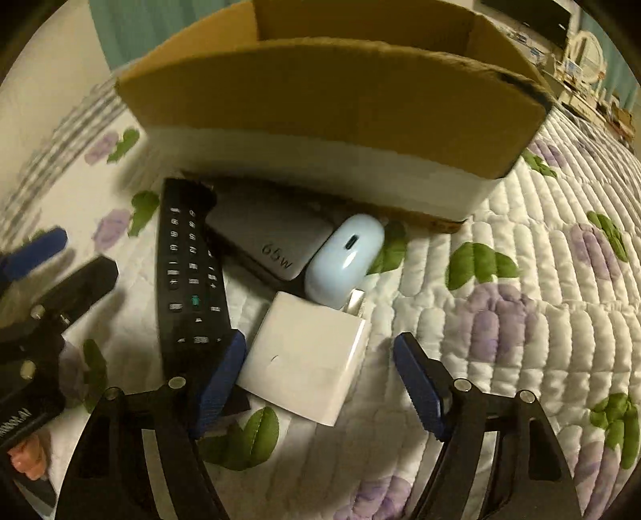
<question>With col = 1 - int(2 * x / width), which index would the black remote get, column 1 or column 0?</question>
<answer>column 1</answer>
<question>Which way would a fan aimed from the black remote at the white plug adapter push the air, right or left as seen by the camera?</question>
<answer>right</answer>
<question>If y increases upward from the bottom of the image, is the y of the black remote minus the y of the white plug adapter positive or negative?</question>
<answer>positive</answer>
